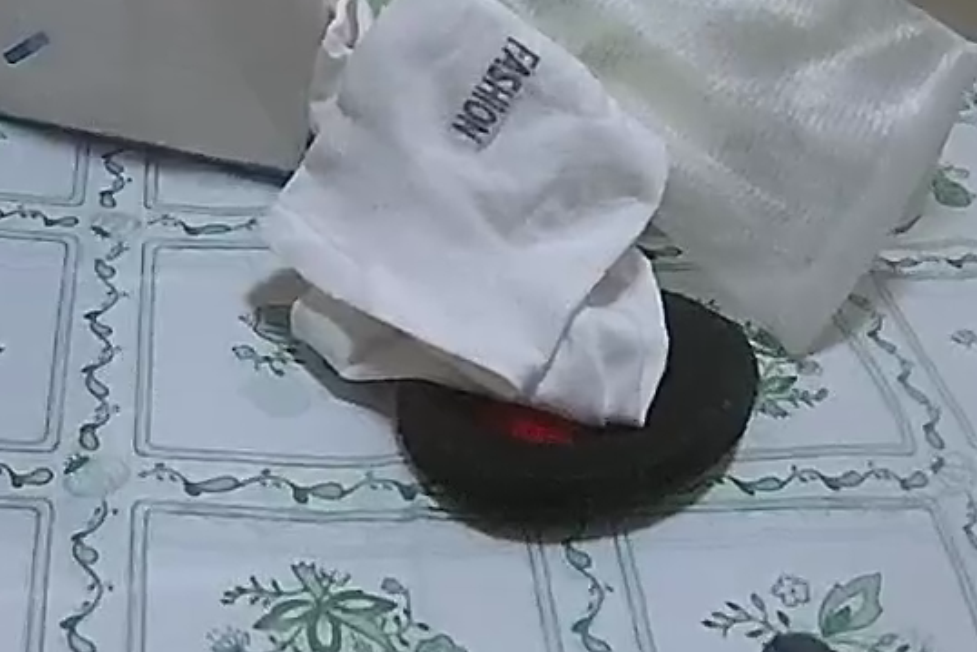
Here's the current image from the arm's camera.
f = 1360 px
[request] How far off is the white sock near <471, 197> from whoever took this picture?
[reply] Around 30.3 centimeters.
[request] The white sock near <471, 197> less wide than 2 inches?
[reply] No.
